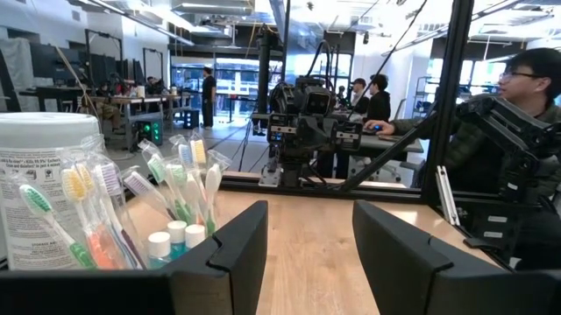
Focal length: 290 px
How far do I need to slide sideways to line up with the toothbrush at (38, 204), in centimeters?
Left: 23.5 cm.
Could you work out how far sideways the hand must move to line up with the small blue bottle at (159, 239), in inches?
Left: 5.5 in.
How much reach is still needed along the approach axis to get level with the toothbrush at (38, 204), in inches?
Around 5.2 in.
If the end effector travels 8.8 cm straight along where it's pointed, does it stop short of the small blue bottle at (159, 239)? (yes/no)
Yes.
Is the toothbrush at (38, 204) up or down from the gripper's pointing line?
Down.
